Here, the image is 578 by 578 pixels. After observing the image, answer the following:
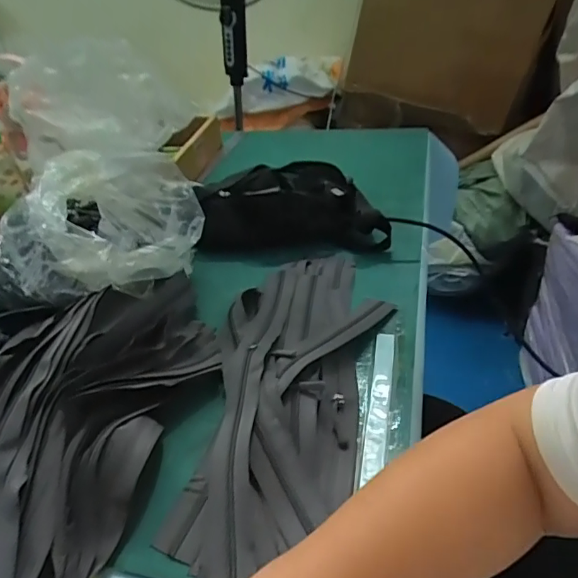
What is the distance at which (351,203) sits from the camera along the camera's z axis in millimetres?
709

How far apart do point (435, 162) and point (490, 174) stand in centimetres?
41.0

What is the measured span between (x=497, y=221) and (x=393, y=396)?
1.173m

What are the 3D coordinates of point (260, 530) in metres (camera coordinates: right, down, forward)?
(-0.022, 0.186, 0.378)

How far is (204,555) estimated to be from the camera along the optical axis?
1.220 ft

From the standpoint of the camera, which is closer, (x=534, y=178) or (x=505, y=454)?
(x=505, y=454)

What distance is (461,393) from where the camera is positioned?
1.376m

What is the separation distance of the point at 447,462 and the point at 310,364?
0.192 meters

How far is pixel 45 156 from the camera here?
0.646 m

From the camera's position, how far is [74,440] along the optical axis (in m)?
0.420

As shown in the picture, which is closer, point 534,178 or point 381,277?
point 381,277

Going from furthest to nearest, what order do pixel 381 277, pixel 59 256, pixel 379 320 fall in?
pixel 381 277
pixel 379 320
pixel 59 256

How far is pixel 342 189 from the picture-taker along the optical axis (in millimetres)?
723

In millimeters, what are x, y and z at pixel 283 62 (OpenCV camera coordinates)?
(-16, -679, 1475)

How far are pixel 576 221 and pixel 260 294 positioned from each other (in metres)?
0.991

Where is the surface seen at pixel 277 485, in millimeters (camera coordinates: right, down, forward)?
(-10, 160, 402)

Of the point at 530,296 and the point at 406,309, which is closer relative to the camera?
the point at 406,309

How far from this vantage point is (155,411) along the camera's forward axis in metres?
0.460

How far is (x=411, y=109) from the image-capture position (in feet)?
5.049

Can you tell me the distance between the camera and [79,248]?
1.620ft

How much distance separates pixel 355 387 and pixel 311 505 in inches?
5.13

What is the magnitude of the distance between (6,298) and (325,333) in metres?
0.400

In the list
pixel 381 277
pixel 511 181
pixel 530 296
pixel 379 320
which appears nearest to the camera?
pixel 379 320
